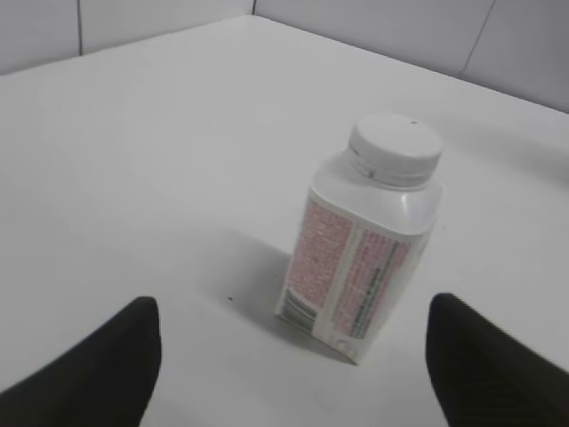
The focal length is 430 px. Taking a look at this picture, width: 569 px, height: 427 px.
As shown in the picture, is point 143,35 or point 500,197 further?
point 143,35

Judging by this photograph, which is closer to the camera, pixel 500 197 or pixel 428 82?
pixel 500 197

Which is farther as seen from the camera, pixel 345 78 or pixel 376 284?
pixel 345 78

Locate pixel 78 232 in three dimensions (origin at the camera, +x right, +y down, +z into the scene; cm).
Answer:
(-14.1, 2.1, 29.8)

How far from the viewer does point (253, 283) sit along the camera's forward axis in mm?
289

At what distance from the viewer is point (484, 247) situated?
357 millimetres

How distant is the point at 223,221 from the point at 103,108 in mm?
197

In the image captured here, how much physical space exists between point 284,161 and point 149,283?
189 mm

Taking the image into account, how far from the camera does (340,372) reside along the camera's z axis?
0.814ft

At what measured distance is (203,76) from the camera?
53.6cm

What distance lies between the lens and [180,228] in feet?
1.042

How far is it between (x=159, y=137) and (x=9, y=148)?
11.9cm

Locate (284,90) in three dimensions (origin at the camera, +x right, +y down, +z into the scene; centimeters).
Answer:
(-0.3, -14.0, 55.2)

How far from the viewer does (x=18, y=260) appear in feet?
0.889

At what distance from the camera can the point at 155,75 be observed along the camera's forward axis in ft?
1.683

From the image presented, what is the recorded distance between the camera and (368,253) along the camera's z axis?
21.3 cm

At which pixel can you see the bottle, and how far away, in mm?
[364,253], 214 mm

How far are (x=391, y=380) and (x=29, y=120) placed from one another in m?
0.365
